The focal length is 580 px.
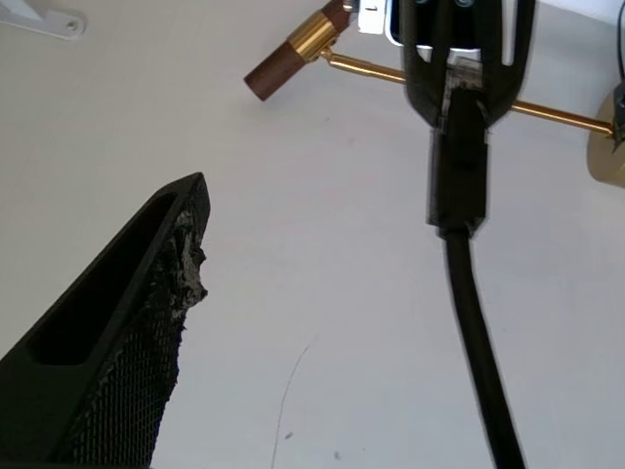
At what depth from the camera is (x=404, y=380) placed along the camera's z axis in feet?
1.81

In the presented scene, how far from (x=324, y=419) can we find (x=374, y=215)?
0.22m

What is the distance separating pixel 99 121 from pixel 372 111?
0.30 m

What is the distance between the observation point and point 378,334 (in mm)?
569

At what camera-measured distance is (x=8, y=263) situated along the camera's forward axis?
0.57m

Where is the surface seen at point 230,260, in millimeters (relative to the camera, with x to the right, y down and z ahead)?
(-82, 26, 592)

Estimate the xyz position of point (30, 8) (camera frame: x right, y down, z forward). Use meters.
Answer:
(-0.308, -0.248, 0.659)

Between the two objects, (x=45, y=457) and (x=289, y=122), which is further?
(x=289, y=122)

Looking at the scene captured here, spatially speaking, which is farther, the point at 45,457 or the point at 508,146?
the point at 508,146

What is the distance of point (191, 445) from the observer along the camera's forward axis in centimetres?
52.2

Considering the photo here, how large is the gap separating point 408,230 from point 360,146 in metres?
0.12

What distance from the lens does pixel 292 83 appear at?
0.68m

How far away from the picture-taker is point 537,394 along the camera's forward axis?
0.55m

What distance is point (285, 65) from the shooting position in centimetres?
63.6

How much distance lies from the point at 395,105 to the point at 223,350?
0.34 m

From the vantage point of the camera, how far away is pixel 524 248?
2.010 feet

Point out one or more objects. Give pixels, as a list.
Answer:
- ethernet cable (471, 311)

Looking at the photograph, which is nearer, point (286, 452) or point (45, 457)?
point (45, 457)
